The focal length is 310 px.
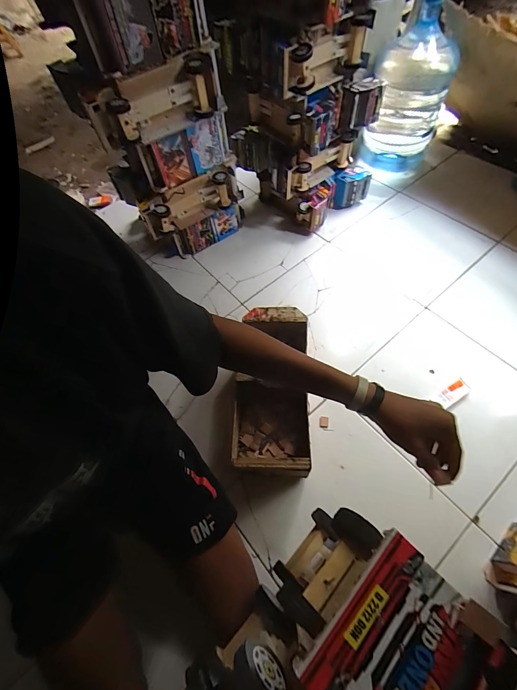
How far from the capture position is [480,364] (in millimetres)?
840

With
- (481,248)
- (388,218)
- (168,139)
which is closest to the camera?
(168,139)

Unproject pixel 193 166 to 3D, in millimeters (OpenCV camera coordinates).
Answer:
(-187, -509, 884)

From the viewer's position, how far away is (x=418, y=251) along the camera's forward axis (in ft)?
3.39

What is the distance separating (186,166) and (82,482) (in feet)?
2.81

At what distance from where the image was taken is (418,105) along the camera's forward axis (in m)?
1.05

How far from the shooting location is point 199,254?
1117mm

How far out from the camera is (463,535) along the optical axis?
65.2 cm

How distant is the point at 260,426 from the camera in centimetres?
71.5

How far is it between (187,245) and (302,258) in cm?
40.6

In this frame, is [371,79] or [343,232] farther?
[343,232]

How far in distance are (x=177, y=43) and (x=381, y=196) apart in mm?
876

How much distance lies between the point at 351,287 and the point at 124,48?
2.620ft

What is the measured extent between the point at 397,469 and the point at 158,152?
3.227 feet

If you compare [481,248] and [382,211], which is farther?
[382,211]

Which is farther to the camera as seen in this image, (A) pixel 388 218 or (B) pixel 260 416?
(A) pixel 388 218

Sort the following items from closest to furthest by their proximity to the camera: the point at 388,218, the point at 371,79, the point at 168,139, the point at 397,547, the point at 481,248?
the point at 397,547
the point at 168,139
the point at 371,79
the point at 481,248
the point at 388,218

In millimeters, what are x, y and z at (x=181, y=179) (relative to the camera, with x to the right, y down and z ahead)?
(-221, -473, 885)

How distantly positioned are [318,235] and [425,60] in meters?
0.62

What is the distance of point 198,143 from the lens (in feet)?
2.77

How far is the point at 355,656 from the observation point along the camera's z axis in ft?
0.79

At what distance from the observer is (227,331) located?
0.42 m

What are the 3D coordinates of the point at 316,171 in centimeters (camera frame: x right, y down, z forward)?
(20.0, -60.3, 107.4)
